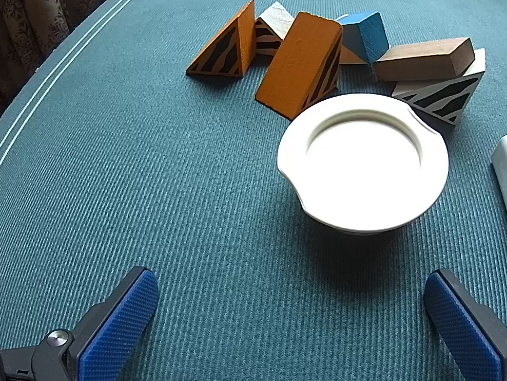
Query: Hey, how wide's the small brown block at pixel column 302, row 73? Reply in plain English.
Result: Close to 39 mm.
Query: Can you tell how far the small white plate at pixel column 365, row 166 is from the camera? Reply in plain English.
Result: 121 mm from the camera.
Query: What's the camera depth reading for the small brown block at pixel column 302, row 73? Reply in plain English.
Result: Depth: 163 mm.
